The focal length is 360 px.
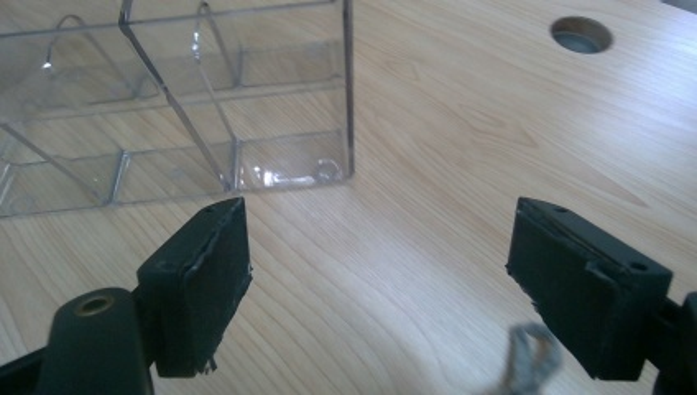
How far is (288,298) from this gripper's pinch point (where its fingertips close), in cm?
10.7

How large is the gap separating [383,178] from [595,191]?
0.13m

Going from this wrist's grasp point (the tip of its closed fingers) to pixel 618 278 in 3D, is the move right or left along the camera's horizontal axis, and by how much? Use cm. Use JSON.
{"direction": "right", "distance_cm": 3.9}

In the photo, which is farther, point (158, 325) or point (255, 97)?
point (255, 97)

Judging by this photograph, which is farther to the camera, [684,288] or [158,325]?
[684,288]

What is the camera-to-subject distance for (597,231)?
75 millimetres

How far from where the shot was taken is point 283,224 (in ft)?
0.72

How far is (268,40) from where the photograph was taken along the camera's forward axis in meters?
0.31

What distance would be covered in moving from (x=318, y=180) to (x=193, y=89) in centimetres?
13.6

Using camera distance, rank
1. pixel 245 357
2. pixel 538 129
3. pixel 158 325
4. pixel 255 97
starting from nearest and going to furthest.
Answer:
pixel 158 325
pixel 245 357
pixel 538 129
pixel 255 97

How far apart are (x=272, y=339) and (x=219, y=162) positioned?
12.5 cm

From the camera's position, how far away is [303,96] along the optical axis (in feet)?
0.90

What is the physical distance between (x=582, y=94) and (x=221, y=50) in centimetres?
29.2

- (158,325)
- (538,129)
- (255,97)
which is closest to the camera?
(158,325)

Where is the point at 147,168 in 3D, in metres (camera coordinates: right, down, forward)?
(-0.139, -0.020, 0.246)

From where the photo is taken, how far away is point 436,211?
22.1 centimetres

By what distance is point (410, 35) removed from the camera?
307mm

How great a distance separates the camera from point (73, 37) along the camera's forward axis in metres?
0.32

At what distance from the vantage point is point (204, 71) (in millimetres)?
294

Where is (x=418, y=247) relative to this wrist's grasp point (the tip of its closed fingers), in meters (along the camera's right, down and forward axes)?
(0.033, 0.023, 0.097)

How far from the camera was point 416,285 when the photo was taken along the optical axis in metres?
0.20

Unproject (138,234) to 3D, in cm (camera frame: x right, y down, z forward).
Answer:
(-13.0, 2.3, 22.1)

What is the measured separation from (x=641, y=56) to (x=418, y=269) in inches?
10.23

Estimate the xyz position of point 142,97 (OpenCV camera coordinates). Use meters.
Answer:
(-0.163, -0.078, 0.281)

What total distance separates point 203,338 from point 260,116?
0.719 feet

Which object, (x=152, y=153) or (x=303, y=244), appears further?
(x=152, y=153)

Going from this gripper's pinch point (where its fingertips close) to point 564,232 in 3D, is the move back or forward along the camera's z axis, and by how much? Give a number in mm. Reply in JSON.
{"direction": "back", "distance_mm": 36}
